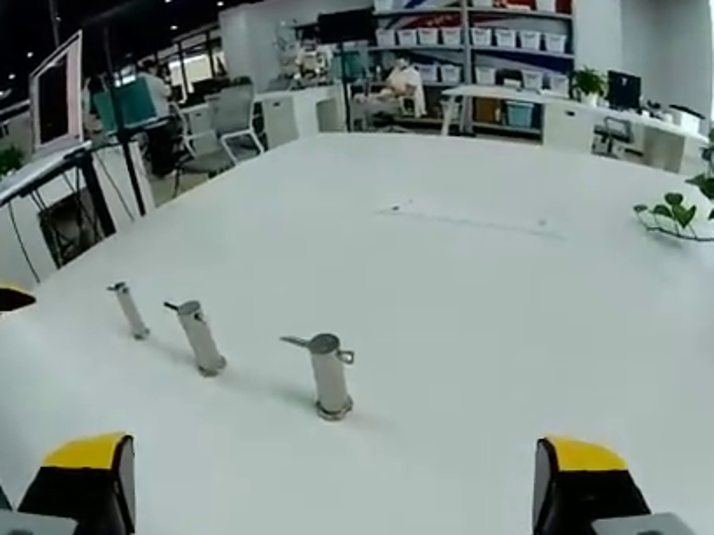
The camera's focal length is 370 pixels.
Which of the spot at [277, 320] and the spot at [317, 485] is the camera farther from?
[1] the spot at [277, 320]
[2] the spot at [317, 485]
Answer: [1] the spot at [277, 320]
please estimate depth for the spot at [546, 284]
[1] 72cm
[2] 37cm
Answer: [2] 37cm
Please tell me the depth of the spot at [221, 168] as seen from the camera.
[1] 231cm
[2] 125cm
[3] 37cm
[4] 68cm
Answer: [1] 231cm
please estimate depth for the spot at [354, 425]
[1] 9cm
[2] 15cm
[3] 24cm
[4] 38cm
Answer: [3] 24cm
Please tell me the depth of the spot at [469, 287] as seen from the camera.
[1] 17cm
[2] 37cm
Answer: [2] 37cm
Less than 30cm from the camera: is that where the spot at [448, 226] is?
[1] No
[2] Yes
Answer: [1] No
